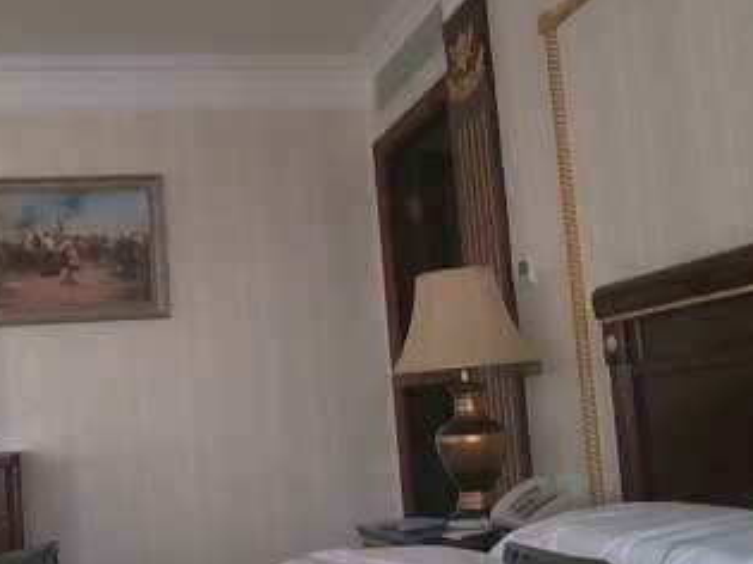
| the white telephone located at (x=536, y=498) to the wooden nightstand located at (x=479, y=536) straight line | 19.4 cm |
